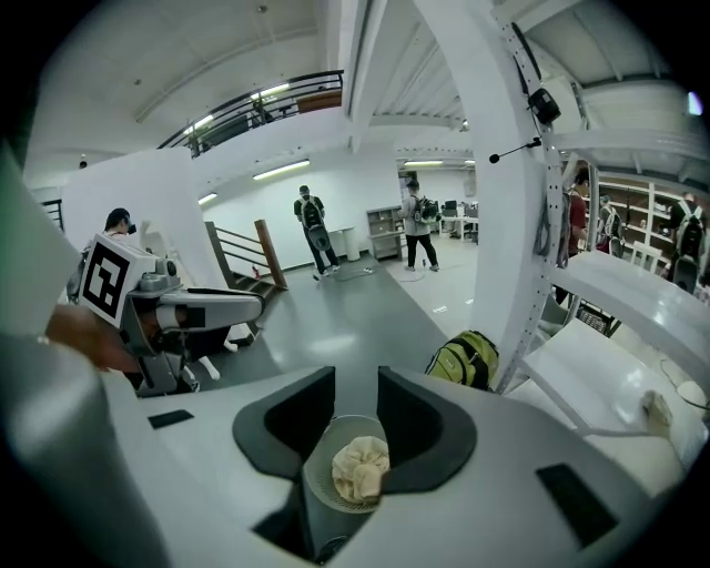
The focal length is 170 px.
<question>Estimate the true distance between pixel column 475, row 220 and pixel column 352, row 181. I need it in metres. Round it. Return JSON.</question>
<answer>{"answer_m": 3.3}</answer>
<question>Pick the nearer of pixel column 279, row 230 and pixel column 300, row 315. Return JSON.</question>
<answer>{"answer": "pixel column 300, row 315"}</answer>
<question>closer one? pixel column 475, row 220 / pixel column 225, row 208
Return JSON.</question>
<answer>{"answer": "pixel column 225, row 208"}</answer>
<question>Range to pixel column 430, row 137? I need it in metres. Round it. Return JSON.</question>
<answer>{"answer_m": 2.9}</answer>
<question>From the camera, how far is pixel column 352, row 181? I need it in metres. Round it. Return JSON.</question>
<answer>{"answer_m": 3.4}</answer>
